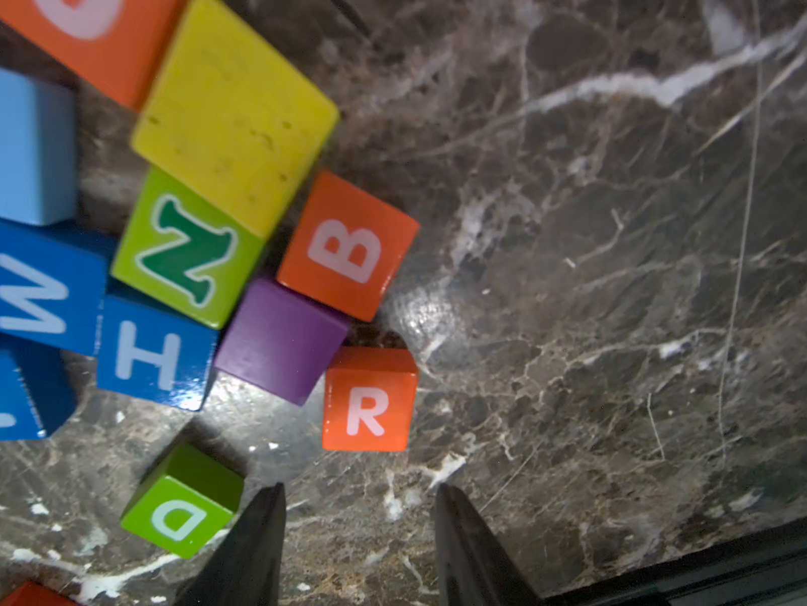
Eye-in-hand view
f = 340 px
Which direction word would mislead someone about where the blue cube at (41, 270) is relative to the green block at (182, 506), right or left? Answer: right
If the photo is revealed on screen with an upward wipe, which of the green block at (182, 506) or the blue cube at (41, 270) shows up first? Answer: the green block
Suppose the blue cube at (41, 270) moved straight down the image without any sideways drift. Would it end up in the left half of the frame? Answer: yes
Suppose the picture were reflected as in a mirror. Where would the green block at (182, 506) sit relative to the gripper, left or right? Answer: right
